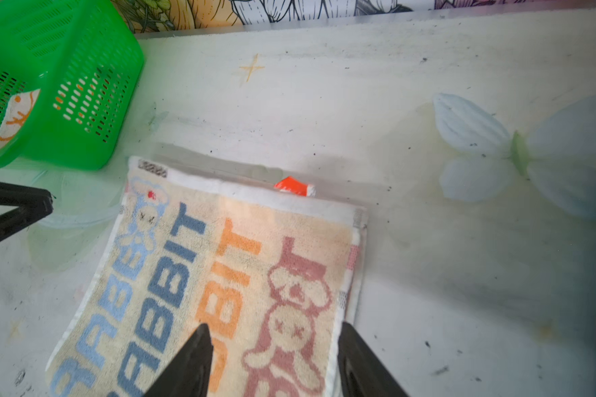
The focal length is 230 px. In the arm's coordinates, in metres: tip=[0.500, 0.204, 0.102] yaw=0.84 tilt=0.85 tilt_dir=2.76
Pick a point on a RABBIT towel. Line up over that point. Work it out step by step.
RABBIT towel: pixel (234, 256)
Spot straight below the gripper: (314, 312)
Error right in the picture ≈ -0.070 m
Error up in the picture ≈ 0.042 m
Picture right, in the arm's axes = (cos(yaw), sin(yaw)) = (cos(0.84), sin(0.84)) = (0.667, 0.745)
Picture up, in the arm's axes = (-sin(yaw), cos(yaw)) = (-0.745, 0.667)
Move = error right × picture right + error up × picture up = -0.070 × (0.667, 0.745) + 0.042 × (-0.745, 0.667) = (-0.078, -0.024) m
Target = tip + move = (0.500, 0.204) + (-0.078, -0.024) = (0.422, 0.180) m
Distance to move = √((-0.078)² + (-0.024)²) = 0.082 m
Already lined up (within 0.02 m)? 0.082 ≥ 0.02, so no
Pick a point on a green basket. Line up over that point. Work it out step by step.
Green basket: pixel (78, 59)
Spot straight below the gripper: (314, 312)
Error right in the picture ≈ -0.229 m
Error up in the picture ≈ 0.242 m
Picture right, in the arm's axes = (cos(yaw), sin(yaw)) = (cos(0.84), sin(0.84)) = (0.667, 0.745)
Picture up, in the arm's axes = (-sin(yaw), cos(yaw)) = (-0.745, 0.667)
Move = error right × picture right + error up × picture up = -0.229 × (0.667, 0.745) + 0.242 × (-0.745, 0.667) = (-0.333, -0.009) m
Target = tip + move = (0.500, 0.204) + (-0.333, -0.009) = (0.167, 0.195) m
Distance to move = √((-0.333)² + (-0.009)²) = 0.333 m
Already lined up (within 0.02 m)? 0.333 ≥ 0.02, so no
